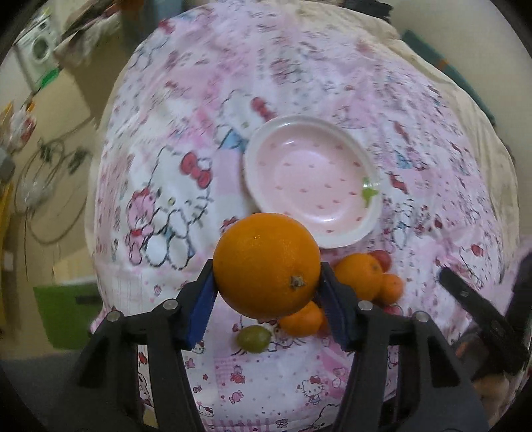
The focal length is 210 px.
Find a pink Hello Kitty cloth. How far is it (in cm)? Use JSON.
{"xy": [218, 69], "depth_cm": 29.3}
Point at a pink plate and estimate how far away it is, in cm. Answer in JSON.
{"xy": [305, 170], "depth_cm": 28.2}
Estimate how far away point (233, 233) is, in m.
0.104
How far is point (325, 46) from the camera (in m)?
0.440
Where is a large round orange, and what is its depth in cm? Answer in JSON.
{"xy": [266, 258], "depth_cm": 9.2}
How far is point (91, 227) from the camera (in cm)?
23.8
